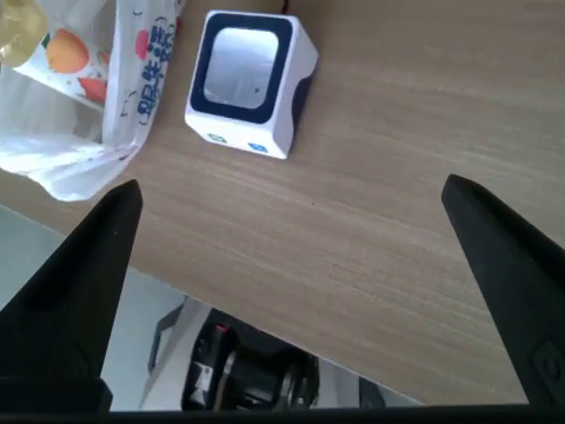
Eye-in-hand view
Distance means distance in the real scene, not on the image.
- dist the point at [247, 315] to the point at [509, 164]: 25.9 cm
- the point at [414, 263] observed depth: 33.0 cm
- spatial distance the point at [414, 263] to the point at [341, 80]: 18.3 cm
